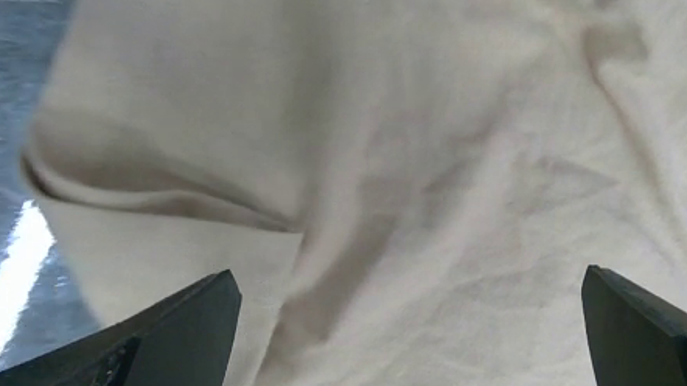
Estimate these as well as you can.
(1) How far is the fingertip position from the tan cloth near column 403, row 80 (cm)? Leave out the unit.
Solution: 8.1
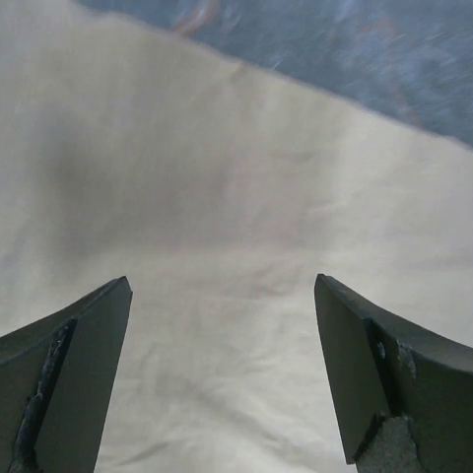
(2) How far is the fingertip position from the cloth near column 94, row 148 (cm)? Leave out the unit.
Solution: 8.7
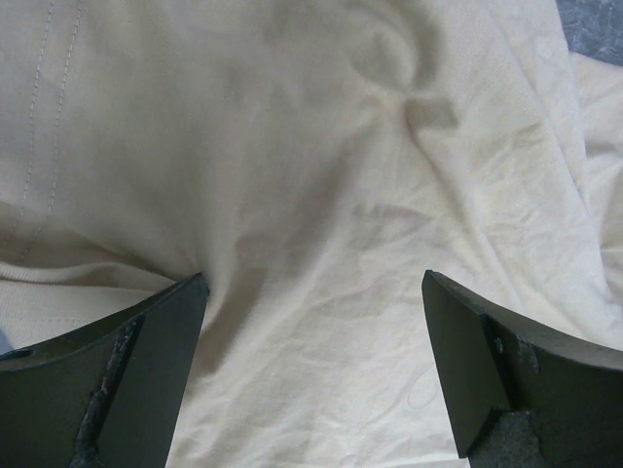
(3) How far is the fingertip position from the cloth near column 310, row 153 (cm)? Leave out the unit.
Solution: 5.4
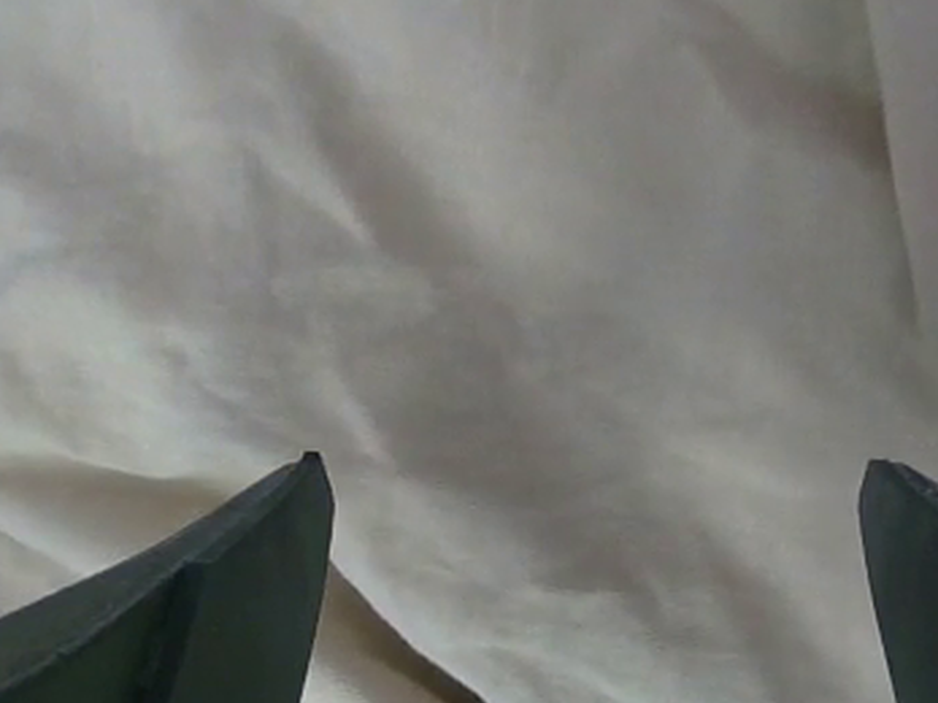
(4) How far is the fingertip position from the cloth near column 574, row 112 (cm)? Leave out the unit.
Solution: 6.2
